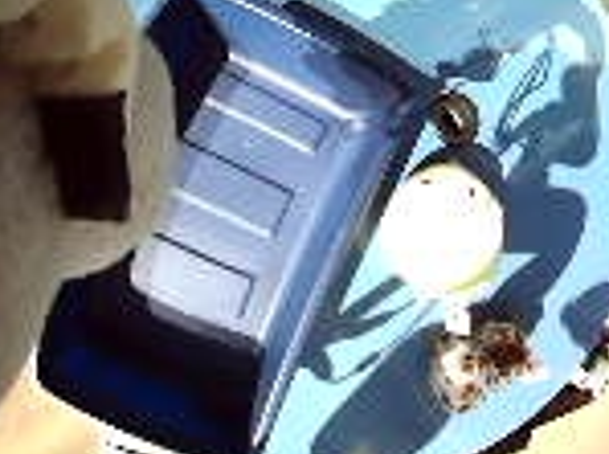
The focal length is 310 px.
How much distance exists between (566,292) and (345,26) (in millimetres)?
531

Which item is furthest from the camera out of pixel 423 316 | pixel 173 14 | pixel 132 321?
pixel 423 316

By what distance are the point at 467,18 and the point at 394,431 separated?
1.969 ft

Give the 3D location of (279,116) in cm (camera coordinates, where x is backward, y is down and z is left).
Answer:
(-33.0, -11.6, 3.0)

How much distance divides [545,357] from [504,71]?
0.482m

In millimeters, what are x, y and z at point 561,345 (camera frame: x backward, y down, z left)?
(-392, 214, -440)

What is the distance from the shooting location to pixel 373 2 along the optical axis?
334 mm

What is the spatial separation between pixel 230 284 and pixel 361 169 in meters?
0.181

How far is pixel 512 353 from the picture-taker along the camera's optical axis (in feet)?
0.976

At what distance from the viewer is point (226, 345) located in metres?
0.338

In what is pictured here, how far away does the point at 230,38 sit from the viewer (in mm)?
298

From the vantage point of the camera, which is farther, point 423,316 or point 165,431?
point 423,316

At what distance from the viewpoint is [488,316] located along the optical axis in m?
0.374

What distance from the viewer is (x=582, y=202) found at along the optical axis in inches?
14.93

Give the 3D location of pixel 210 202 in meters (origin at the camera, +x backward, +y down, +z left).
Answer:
(-0.328, -0.025, 0.098)

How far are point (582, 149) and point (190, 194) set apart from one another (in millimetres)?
587

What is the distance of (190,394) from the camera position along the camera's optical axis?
0.330 m

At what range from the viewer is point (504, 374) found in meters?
0.298

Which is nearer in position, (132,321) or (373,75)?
(373,75)

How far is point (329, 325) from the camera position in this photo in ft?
1.163

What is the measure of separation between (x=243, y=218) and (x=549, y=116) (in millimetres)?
466

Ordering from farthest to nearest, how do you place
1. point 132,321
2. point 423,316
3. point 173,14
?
point 423,316
point 132,321
point 173,14

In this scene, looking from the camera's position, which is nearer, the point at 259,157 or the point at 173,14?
the point at 173,14
